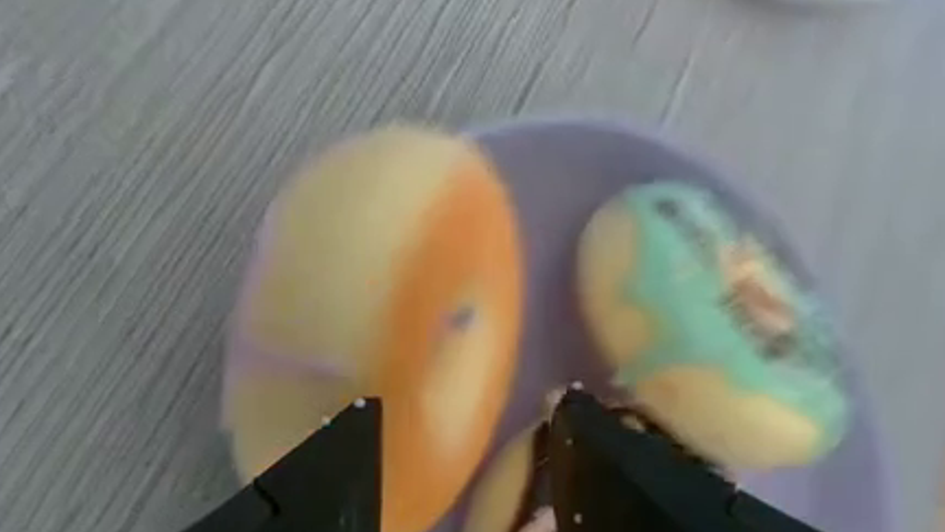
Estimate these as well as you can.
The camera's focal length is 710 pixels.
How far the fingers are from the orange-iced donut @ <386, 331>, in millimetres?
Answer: 22 mm
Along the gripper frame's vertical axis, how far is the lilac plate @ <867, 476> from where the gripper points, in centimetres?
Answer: Down by 9.6 cm
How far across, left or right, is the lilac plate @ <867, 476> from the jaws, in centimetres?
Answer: Right by 17.3 cm
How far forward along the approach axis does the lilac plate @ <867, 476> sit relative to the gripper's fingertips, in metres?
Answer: 0.131 m
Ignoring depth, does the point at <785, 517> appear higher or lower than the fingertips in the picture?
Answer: Lower
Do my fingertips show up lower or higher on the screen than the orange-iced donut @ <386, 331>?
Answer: Lower
